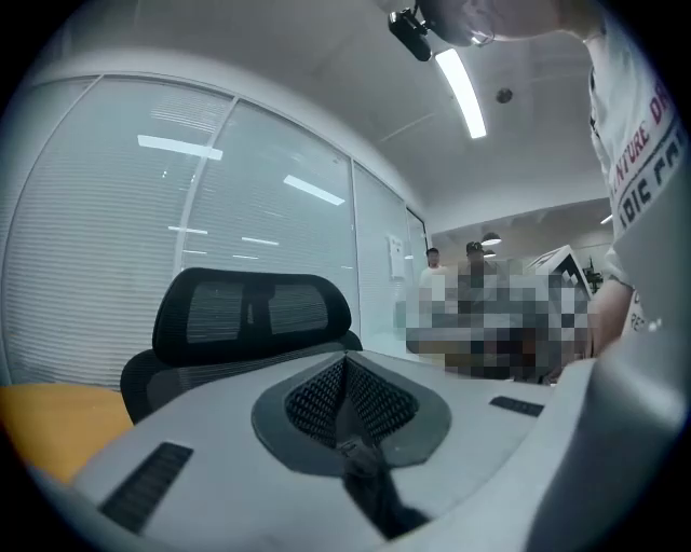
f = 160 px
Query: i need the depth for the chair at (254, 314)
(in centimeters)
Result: It's about 28.0 centimeters away.
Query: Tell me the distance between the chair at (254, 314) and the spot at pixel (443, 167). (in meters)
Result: 3.454 meters
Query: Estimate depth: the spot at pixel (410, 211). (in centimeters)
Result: About 232.0 centimeters from the camera.
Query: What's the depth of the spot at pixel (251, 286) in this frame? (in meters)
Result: I'd say 0.297 meters.
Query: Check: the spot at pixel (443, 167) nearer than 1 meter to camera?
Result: no
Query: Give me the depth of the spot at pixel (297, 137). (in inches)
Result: It's about 37.4 inches away.
